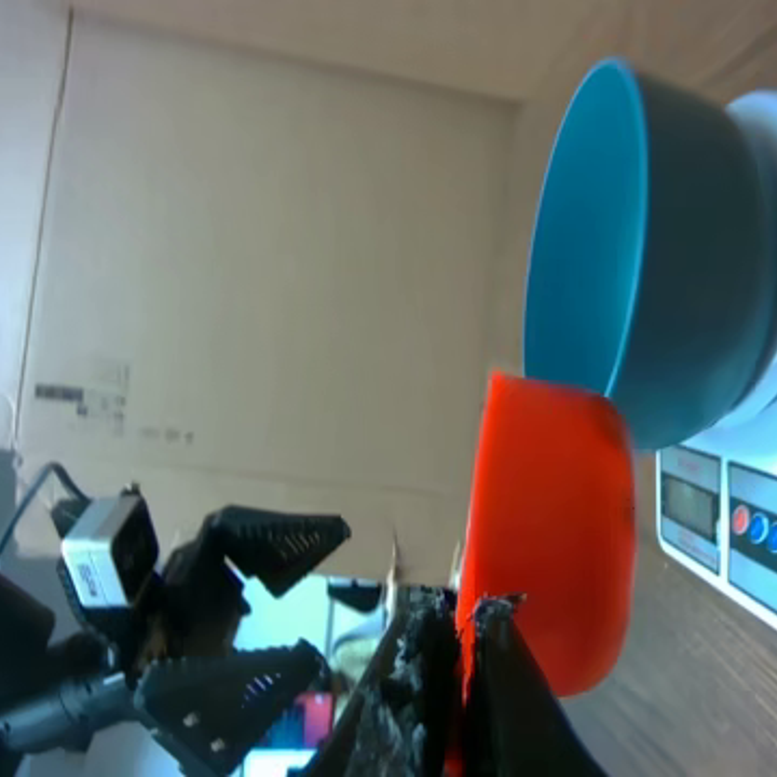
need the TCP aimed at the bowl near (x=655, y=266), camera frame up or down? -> Up.
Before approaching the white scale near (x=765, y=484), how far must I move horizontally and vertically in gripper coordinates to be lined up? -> 0.117 m to the right / 0.083 m down.
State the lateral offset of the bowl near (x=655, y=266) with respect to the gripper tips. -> 0.056 m to the right.
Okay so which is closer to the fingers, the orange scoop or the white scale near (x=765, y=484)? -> The orange scoop.
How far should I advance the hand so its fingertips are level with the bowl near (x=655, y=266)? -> 0.146 m.
